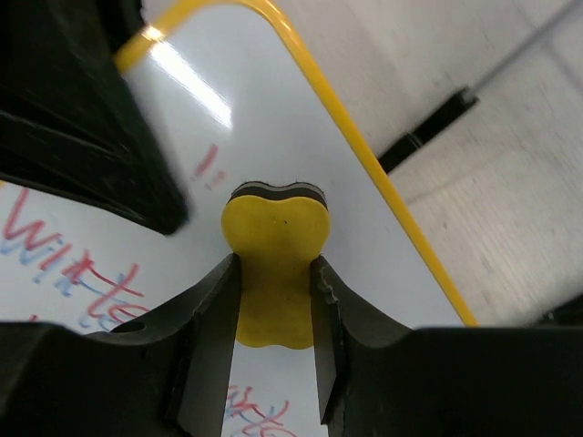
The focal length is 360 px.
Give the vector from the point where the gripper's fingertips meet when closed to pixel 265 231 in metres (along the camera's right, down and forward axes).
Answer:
(-0.004, -0.014, -0.015)

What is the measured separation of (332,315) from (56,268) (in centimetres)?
14.2

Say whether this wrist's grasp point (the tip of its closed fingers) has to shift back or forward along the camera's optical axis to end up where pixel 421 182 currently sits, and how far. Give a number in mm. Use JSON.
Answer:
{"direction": "forward", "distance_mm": 97}

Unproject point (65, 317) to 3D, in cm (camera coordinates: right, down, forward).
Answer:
(-11.1, 4.6, 17.3)

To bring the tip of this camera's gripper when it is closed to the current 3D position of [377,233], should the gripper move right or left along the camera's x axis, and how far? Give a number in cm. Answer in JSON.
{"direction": "right", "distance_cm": 4.1}

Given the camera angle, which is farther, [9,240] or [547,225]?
[547,225]

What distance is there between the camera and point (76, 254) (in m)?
0.160

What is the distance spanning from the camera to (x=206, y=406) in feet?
0.271

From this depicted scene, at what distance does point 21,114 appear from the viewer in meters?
0.119

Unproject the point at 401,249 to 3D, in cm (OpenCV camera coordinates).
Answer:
(4.5, 1.1, 14.7)

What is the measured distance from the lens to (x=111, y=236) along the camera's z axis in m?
0.155

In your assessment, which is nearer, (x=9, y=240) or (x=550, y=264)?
(x=9, y=240)

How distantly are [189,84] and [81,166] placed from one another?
0.049 m

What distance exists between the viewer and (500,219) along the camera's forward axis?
23.5 centimetres

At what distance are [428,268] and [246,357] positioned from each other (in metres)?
0.098

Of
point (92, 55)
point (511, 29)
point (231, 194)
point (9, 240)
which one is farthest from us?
point (511, 29)

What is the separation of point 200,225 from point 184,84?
0.182 ft

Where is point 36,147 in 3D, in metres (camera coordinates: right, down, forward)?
(-0.090, -0.027, 0.125)

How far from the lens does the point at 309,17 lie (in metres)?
0.258

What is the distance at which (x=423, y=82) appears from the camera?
0.241 m

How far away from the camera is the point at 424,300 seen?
0.156 meters

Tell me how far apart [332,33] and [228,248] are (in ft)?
0.615

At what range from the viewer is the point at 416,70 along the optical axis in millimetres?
242

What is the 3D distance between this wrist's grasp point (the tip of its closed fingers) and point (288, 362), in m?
0.063

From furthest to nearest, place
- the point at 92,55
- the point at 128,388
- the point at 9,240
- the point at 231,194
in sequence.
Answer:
the point at 9,240 → the point at 231,194 → the point at 92,55 → the point at 128,388

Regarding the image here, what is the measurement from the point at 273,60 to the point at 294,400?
167 mm

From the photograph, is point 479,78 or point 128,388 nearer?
point 128,388
